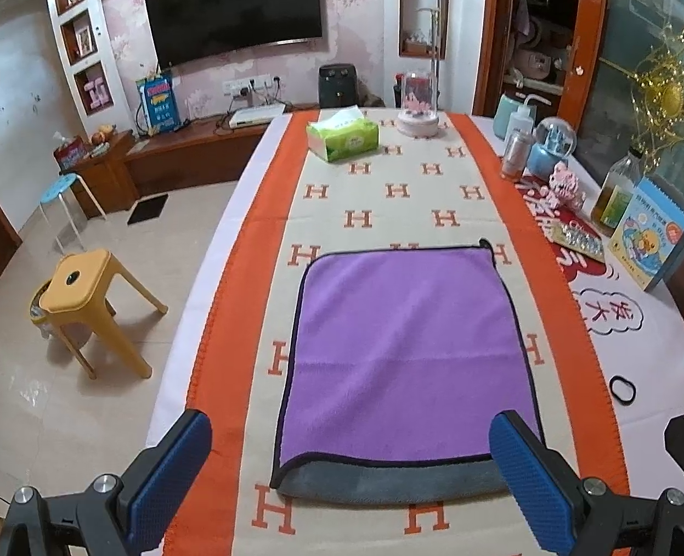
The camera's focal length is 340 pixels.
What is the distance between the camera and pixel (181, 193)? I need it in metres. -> About 2.064 m
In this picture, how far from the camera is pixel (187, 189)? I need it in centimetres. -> About 209.0 cm
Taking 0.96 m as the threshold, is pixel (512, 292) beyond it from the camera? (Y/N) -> N
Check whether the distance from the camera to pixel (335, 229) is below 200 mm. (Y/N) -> N
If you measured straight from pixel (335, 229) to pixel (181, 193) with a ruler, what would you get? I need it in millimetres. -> About 1934 mm
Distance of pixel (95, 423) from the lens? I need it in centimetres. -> About 103.9 cm
